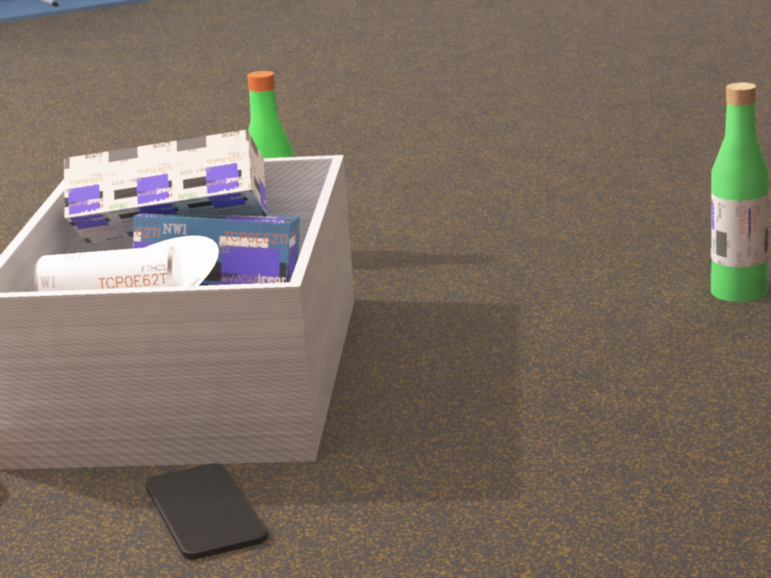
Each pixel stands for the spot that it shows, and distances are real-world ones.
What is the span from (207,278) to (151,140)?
91.1 centimetres

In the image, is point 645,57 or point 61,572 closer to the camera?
point 61,572

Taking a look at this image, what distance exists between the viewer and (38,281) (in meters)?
1.593

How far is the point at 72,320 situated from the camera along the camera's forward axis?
58.73 inches

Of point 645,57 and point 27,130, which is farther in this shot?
point 645,57

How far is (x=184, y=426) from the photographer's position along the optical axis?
59.91 inches

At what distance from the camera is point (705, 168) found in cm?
226.8

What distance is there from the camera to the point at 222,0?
142.35 inches

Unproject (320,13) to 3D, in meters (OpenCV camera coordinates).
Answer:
(-0.133, -0.561, 3.419)

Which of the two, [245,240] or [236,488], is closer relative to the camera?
[236,488]

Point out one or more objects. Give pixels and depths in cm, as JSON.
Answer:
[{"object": "phone", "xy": [206, 511], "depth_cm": 143.0}, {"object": "box", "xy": [164, 183], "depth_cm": 173.3}]

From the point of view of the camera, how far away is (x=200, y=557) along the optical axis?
4.499ft

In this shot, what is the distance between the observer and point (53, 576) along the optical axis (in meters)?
1.361

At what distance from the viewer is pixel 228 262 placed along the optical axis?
171.7 cm

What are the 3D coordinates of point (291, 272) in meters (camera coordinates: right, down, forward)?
(-0.097, -0.017, 1.750)

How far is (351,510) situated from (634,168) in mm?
1001

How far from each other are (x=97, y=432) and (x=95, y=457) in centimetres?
2.6

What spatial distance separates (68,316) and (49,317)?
1.8cm
